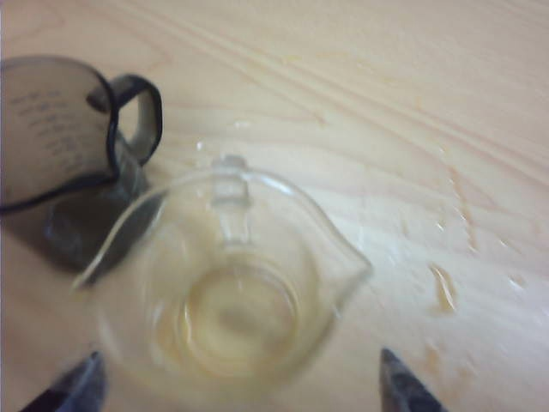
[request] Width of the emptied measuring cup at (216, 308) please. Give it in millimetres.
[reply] 96
